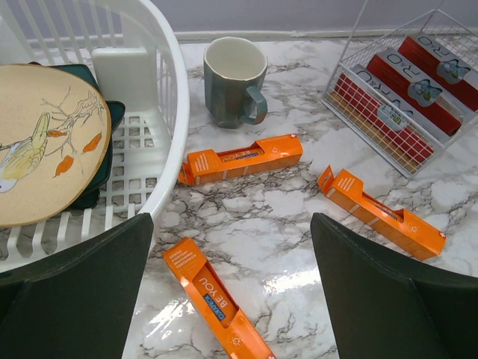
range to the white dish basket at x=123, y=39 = 39 cm.
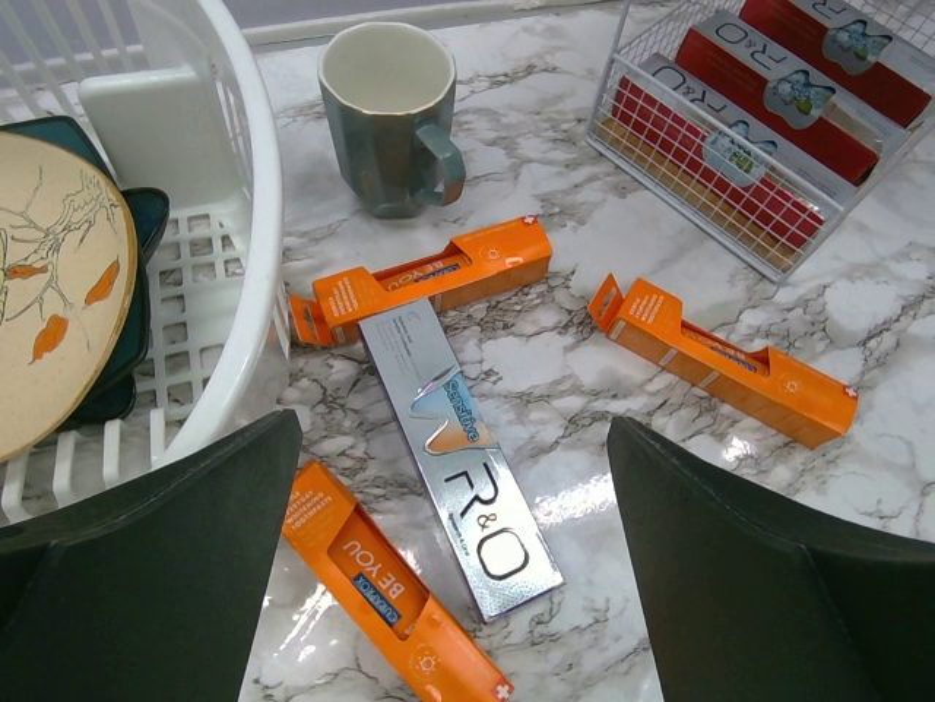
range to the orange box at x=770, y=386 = 36 cm.
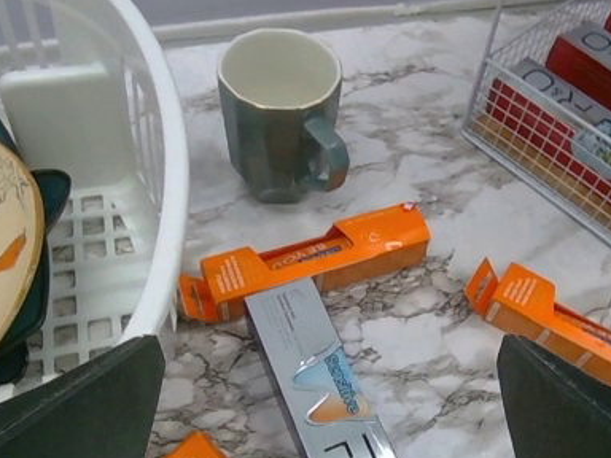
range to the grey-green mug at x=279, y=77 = 44 cm.
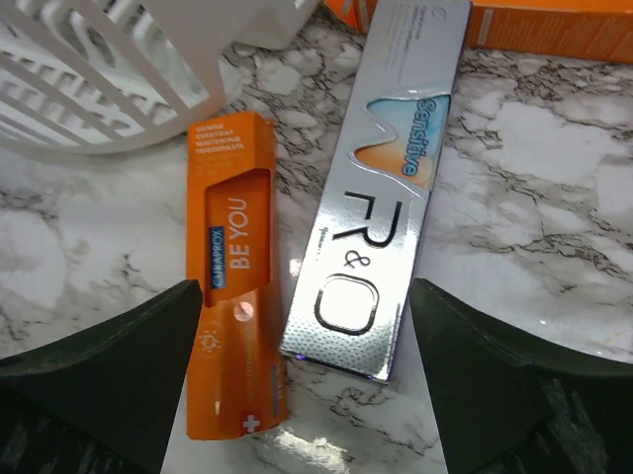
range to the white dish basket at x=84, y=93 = 27 cm.
